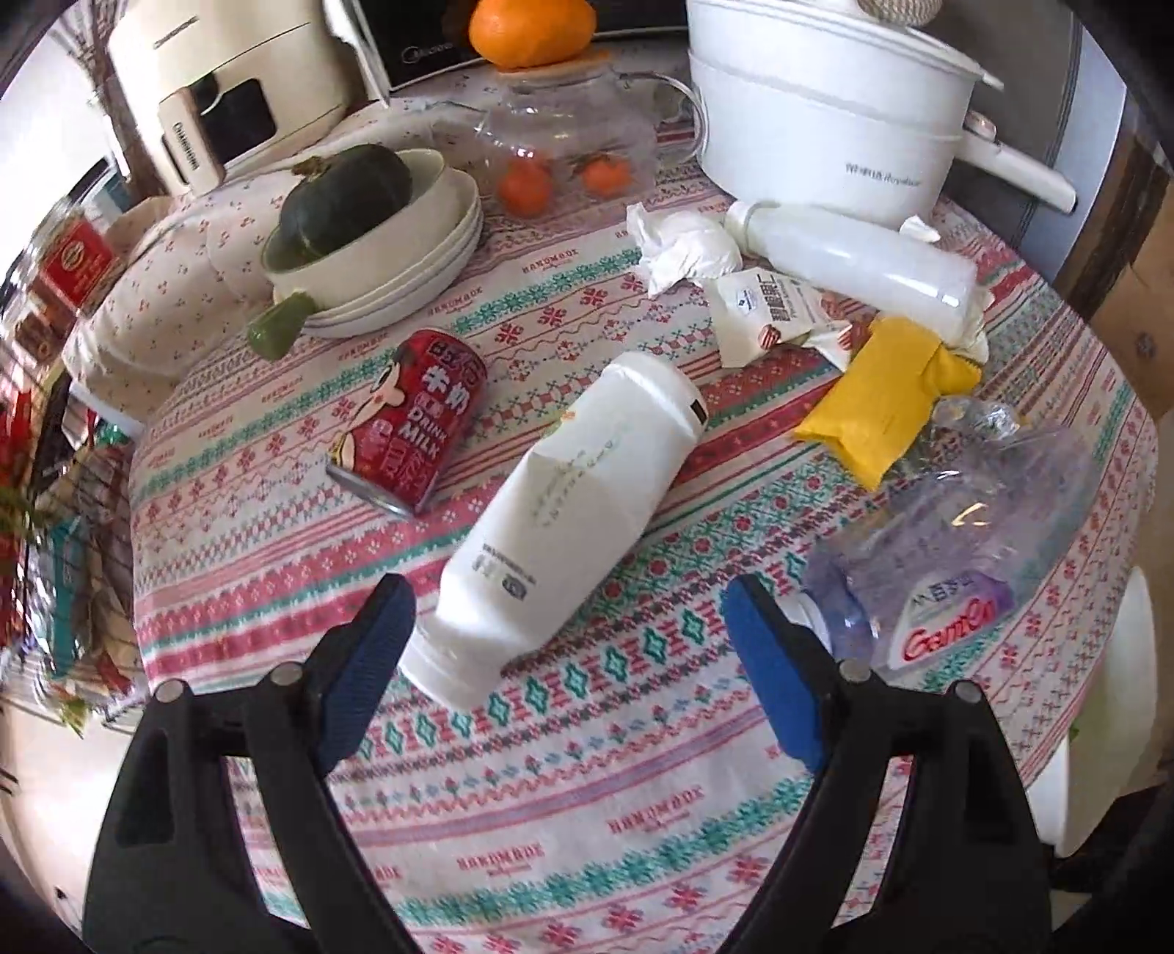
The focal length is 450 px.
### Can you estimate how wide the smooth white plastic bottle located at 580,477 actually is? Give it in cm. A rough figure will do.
Edge to edge, the smooth white plastic bottle located at 580,477 spans 5 centimeters.

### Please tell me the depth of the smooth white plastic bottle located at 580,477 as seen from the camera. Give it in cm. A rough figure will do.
Relative to the camera, the smooth white plastic bottle located at 580,477 sits at a depth of 17 centimeters.

